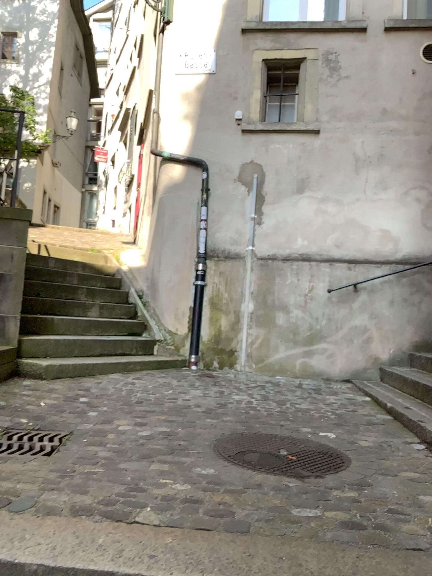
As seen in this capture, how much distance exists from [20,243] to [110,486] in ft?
9.39

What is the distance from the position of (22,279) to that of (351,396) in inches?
121

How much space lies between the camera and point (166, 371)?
4871mm

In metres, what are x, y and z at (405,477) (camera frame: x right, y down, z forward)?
(0.88, 0.89, 2.24)

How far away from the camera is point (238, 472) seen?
2.16 metres

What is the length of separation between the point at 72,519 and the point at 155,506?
0.98 feet

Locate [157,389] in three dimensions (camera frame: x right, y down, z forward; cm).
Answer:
(-49, 86, 399)

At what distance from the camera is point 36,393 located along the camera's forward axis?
3.50 metres

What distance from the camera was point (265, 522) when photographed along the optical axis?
170 centimetres

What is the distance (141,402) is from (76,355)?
122cm

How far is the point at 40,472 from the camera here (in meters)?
2.03

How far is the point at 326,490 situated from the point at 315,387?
2444 mm

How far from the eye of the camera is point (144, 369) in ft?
15.9

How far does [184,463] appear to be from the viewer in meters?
2.23

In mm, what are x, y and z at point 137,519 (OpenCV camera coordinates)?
(-275, 804, 1653)

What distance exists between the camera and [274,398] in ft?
12.6

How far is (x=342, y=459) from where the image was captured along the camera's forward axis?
95.7 inches
